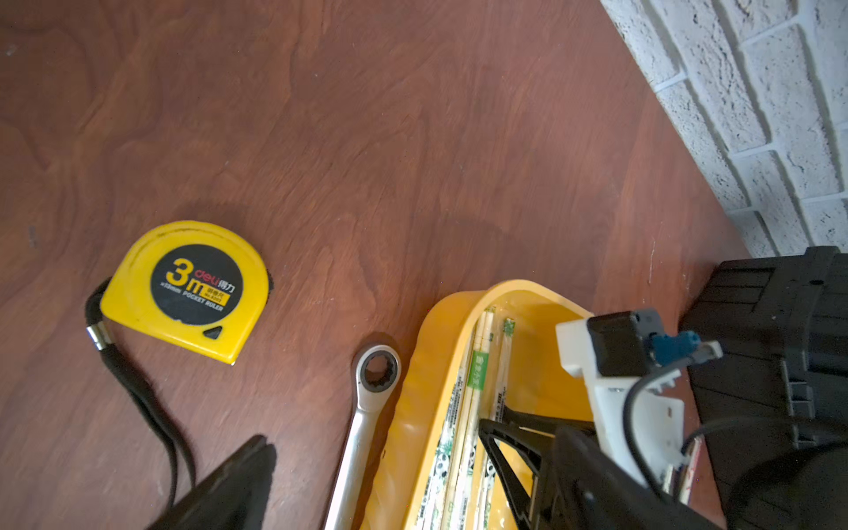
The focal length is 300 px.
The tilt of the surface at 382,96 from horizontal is 0°.
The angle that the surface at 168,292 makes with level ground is 5°.
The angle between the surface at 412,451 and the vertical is 3°.
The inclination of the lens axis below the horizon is 60°.
